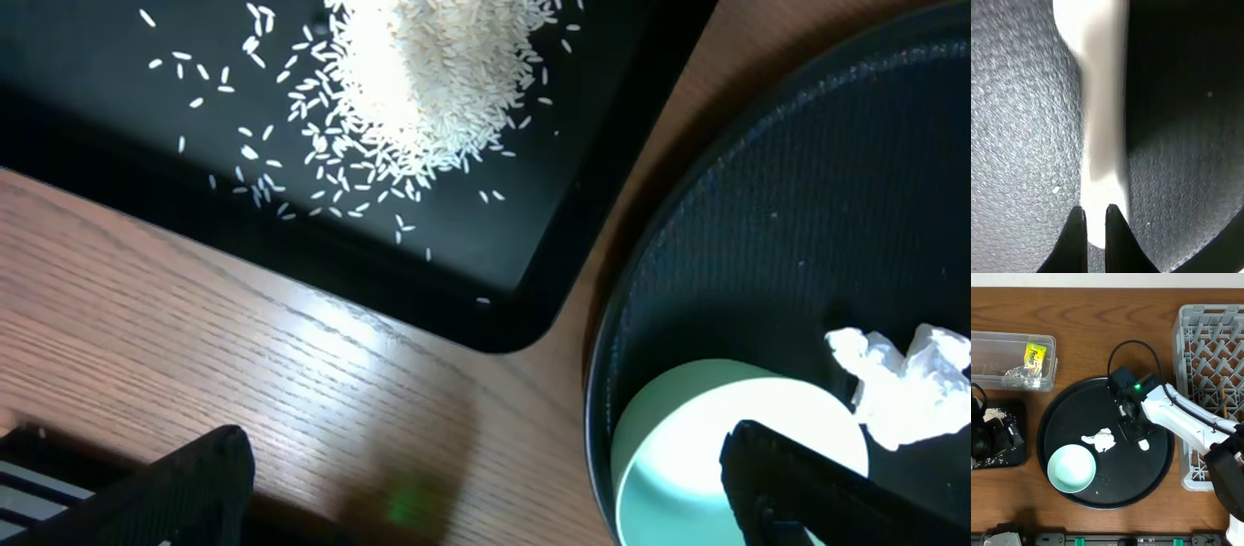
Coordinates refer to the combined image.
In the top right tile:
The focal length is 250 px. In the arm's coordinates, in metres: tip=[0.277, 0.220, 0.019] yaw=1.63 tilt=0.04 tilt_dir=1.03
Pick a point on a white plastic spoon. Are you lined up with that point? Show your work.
White plastic spoon: pixel (1103, 113)
Going straight down, the gripper lands at: (1099, 189)
Error right in the picture ≈ 0.002 m
Error up in the picture ≈ 0.037 m
Picture right, in the arm's axes = (cos(yaw), sin(yaw)) = (cos(1.63), sin(1.63)) = (-0.059, 0.998)
Picture up, in the arm's axes = (-sin(yaw), cos(yaw)) = (-0.998, -0.059)
Move = error right · picture right + error up · picture up = 0.002 · (-0.059, 0.998) + 0.037 · (-0.998, -0.059) = (-0.037, 0.000) m
New position = tip + move = (0.277, 0.220) + (-0.037, 0.000) = (0.240, 0.220) m
Distance to move = √((-0.037)² + 0.000²) = 0.037 m
Lined up (within 0.02 m)? 0.037 ≥ 0.02, so no
